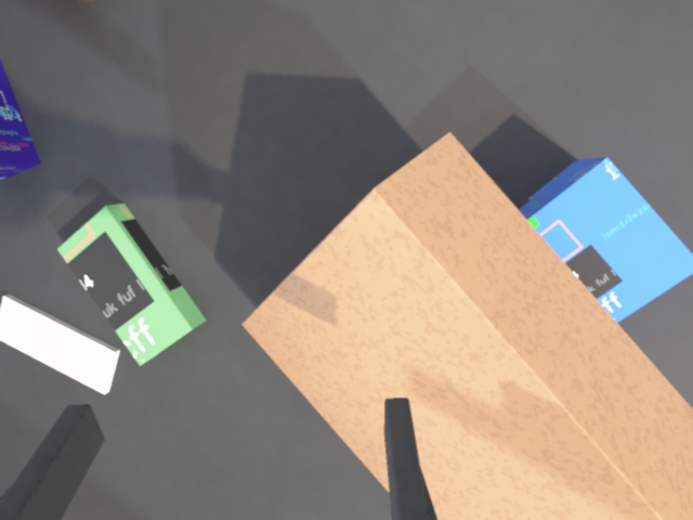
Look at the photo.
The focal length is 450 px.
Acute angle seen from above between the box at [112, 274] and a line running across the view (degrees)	55
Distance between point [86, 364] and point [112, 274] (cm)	6.8
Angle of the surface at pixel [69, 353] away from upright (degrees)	90
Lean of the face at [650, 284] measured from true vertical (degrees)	90
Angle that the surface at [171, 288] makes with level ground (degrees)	89
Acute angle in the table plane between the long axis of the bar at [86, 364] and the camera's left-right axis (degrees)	21
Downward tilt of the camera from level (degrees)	73
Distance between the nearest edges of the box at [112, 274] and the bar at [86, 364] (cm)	1.9
